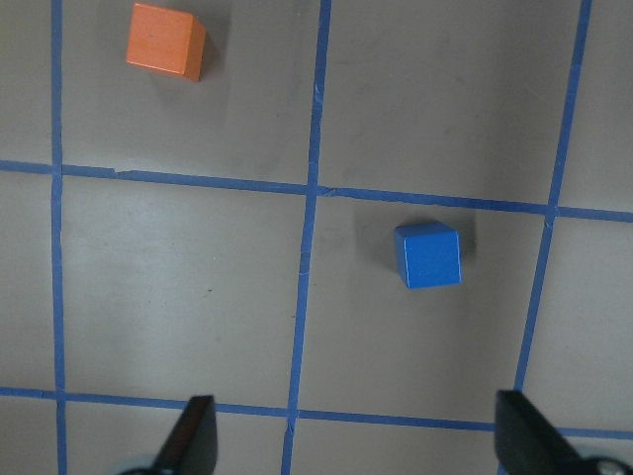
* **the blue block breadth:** 57 millimetres
